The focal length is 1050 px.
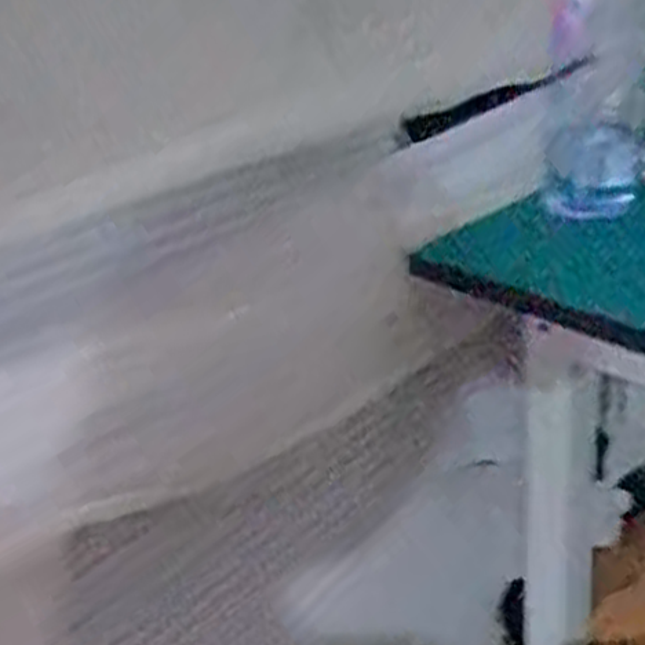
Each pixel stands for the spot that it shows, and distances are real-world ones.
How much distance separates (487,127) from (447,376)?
0.609 ft

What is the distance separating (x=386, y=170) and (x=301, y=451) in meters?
0.211

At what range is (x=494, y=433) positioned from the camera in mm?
820

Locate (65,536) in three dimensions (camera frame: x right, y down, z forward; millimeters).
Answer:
(-146, 122, 587)

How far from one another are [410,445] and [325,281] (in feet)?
0.473

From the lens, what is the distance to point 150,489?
637mm

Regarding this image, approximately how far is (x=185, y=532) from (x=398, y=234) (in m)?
0.277

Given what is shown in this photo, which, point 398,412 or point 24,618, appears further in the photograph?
point 398,412

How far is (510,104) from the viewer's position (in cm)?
78.5

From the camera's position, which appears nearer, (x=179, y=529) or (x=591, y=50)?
(x=179, y=529)

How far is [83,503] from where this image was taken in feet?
1.954

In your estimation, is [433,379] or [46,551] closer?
[46,551]

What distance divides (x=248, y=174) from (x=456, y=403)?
238mm

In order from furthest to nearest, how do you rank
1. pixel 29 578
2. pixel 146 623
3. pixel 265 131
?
pixel 265 131, pixel 146 623, pixel 29 578

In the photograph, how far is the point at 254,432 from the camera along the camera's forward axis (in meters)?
0.703

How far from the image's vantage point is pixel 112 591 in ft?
2.029

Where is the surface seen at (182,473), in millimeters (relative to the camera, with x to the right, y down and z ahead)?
(-89, 96, 661)

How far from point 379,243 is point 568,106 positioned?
172mm

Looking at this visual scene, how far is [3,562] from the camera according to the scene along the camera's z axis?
1.856ft

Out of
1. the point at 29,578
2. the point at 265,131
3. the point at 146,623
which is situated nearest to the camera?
the point at 29,578

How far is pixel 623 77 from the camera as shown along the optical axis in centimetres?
77.9

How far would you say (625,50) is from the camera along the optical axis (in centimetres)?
77.9

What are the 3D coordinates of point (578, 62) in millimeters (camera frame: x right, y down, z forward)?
(185, -187, 779)
